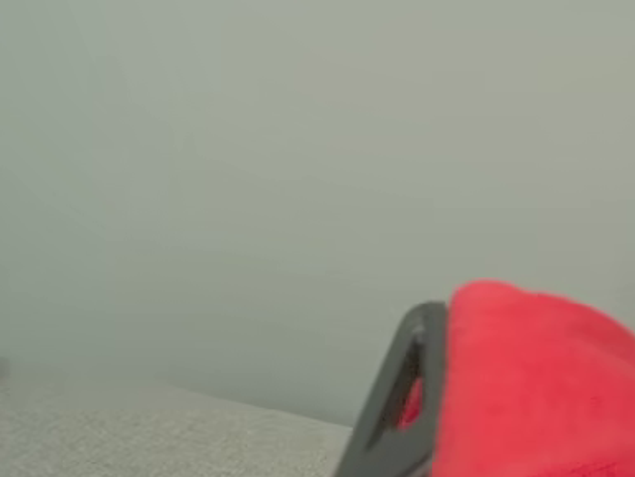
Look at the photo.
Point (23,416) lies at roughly 479 millimeters from the camera.
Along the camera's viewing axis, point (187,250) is 816 millimeters out.
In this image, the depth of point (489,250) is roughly 636 millimeters.
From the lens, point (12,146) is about 886 millimeters away.
